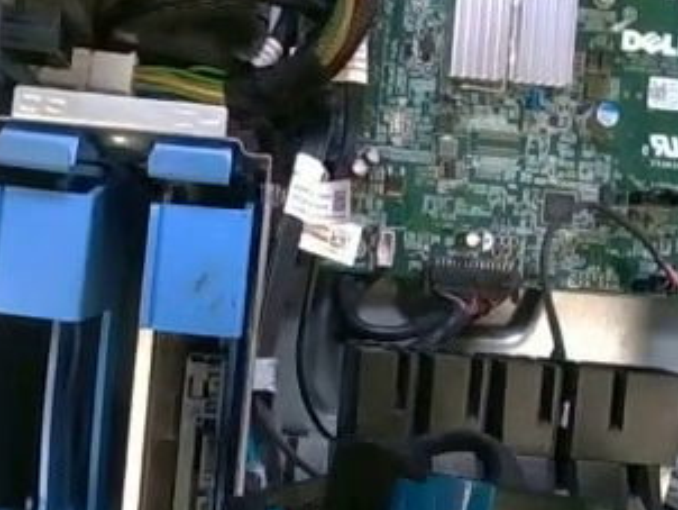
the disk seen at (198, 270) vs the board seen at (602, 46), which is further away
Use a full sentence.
Of the disk seen at (198, 270) and the board seen at (602, 46), the one with the larger depth is the board.

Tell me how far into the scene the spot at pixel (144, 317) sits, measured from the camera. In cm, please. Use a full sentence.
In this image, the depth of the spot at pixel (144, 317) is roughly 18.0 centimeters.

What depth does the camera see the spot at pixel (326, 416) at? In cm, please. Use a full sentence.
The spot at pixel (326, 416) appears at a camera distance of 32.9 centimeters.

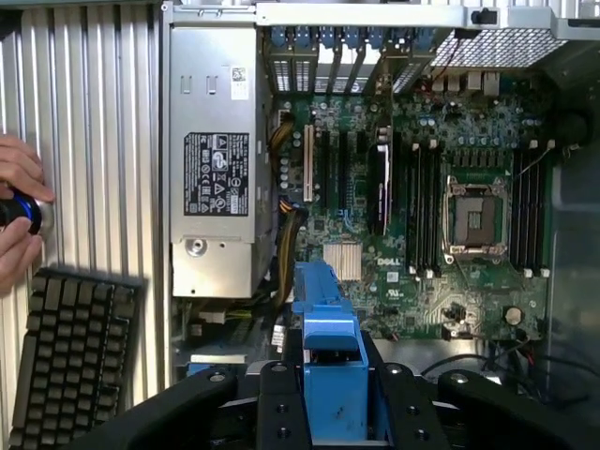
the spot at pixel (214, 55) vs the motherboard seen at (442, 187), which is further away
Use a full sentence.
Of the spot at pixel (214, 55) and the motherboard seen at (442, 187), the one with the larger depth is the motherboard seen at (442, 187).

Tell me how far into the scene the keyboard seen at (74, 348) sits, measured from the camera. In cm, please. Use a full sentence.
In this image, the depth of the keyboard seen at (74, 348) is roughly 43.3 centimeters.

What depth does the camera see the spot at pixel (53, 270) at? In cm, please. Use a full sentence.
The spot at pixel (53, 270) appears at a camera distance of 44.6 centimeters.

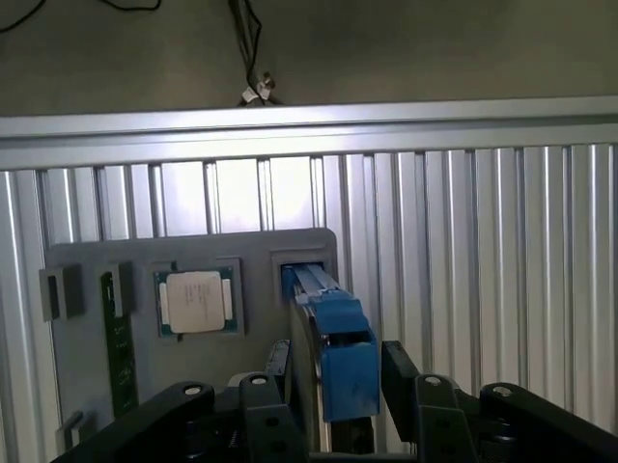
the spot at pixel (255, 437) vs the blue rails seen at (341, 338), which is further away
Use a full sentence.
Of the spot at pixel (255, 437) and the blue rails seen at (341, 338), the one with the larger depth is the blue rails seen at (341, 338).

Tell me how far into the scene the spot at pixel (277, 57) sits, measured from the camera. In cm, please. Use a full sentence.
In this image, the depth of the spot at pixel (277, 57) is roughly 106.7 centimeters.

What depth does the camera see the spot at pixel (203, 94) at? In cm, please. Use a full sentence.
The spot at pixel (203, 94) appears at a camera distance of 106.6 centimeters.

